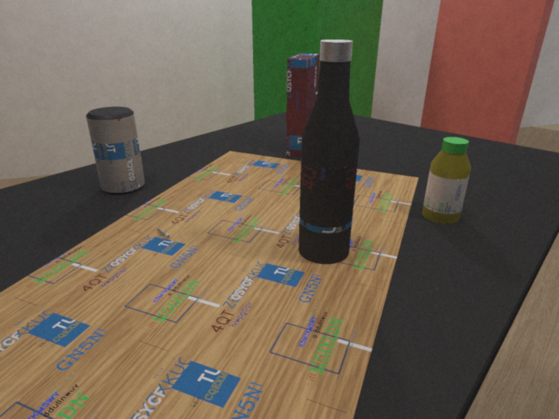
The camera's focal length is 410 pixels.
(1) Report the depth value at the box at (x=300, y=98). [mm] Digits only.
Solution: 733
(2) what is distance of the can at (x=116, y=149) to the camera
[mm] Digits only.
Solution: 591
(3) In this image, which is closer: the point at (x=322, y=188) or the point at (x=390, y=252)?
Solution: point at (x=322, y=188)
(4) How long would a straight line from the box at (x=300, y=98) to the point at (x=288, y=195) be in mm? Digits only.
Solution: 211
